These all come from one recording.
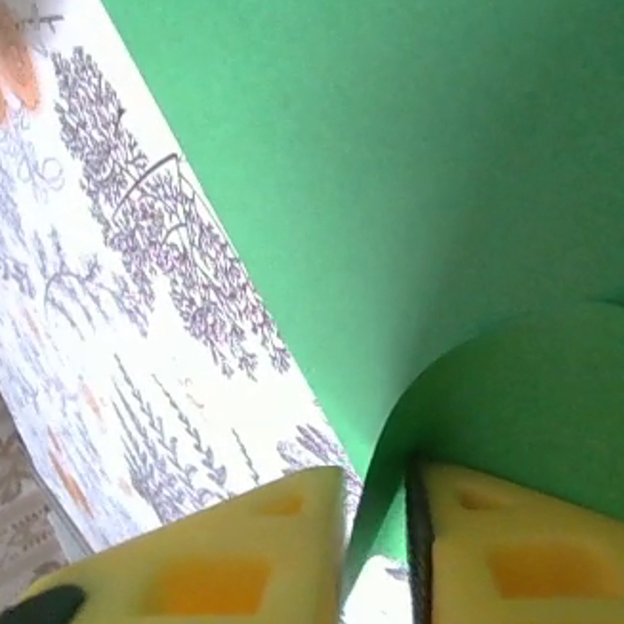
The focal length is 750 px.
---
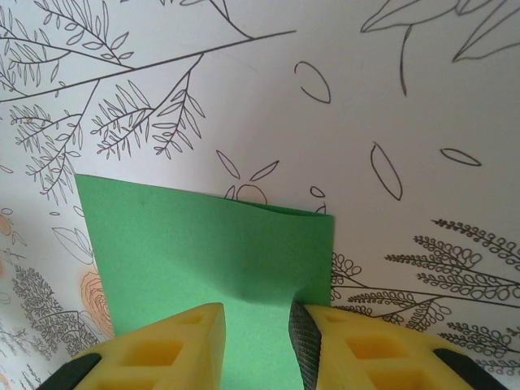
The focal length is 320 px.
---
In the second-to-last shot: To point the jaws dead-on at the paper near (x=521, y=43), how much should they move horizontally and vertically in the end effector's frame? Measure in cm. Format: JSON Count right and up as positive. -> {"right_cm": 1.0, "up_cm": 5.9}
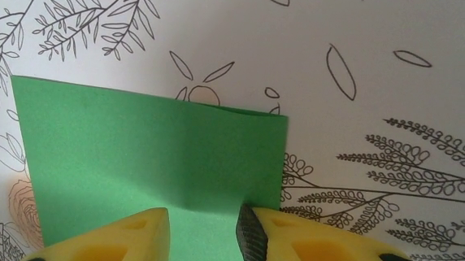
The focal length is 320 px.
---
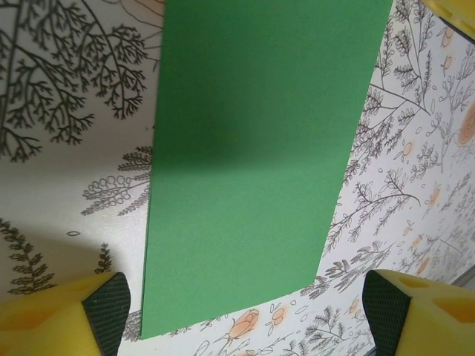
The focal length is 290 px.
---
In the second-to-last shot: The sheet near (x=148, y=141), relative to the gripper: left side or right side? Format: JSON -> {"answer": "left"}
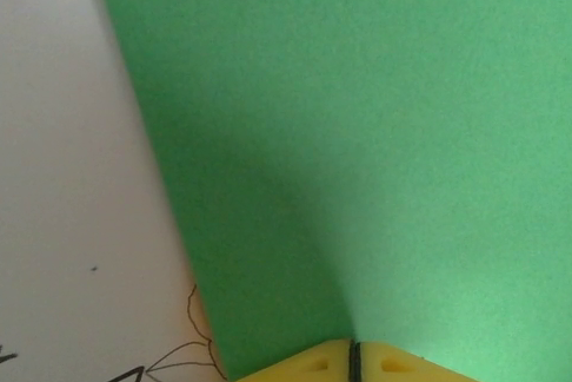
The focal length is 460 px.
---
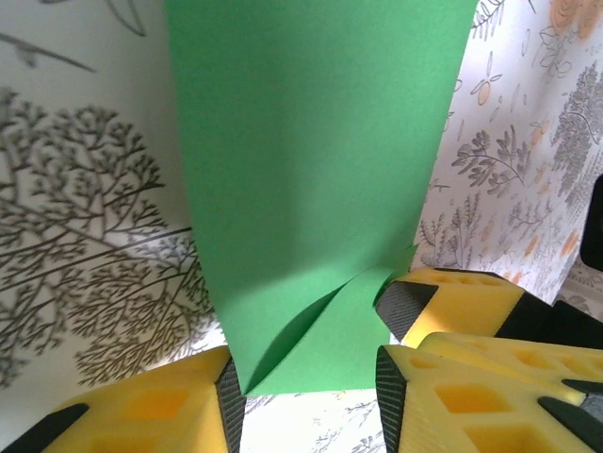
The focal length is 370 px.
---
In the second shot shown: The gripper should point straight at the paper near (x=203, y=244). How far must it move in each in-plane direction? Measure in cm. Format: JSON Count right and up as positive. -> {"right_cm": -1.9, "up_cm": 1.6}
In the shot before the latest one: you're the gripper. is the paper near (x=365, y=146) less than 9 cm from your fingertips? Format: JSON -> {"answer": true}
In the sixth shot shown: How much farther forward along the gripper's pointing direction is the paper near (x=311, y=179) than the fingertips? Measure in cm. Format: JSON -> {"answer_cm": 2.1}
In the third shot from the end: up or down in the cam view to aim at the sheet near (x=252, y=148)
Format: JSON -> {"answer": "up"}
